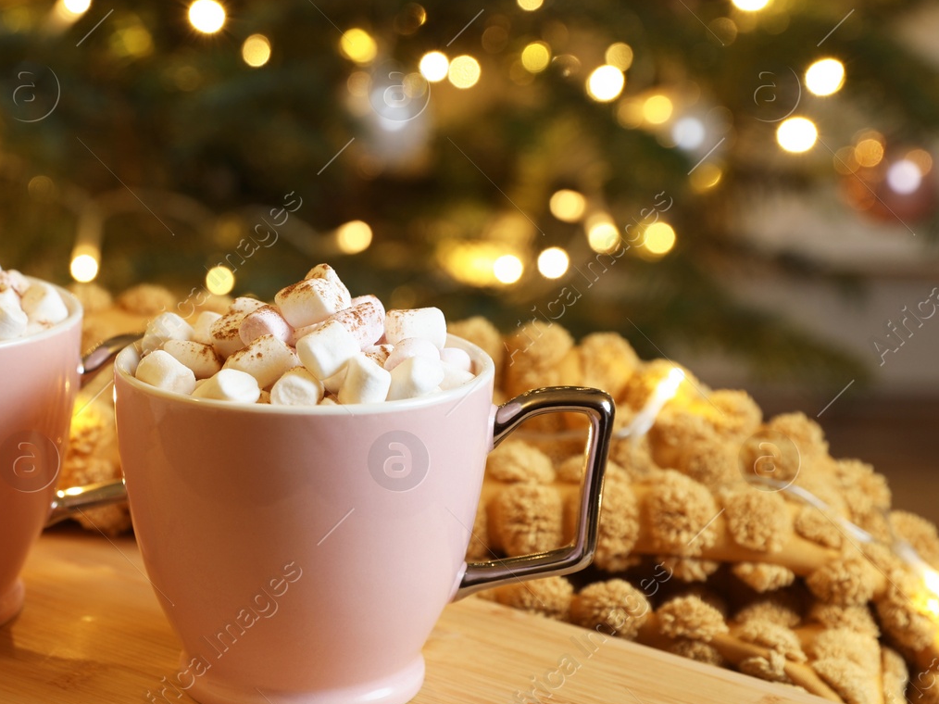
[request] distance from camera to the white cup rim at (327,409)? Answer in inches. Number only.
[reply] 18.7
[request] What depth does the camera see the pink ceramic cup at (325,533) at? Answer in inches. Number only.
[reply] 19.1
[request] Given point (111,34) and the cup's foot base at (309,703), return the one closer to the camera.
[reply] cup's foot base at (309,703)
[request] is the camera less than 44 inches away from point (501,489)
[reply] yes
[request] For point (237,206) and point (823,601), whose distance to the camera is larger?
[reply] point (237,206)
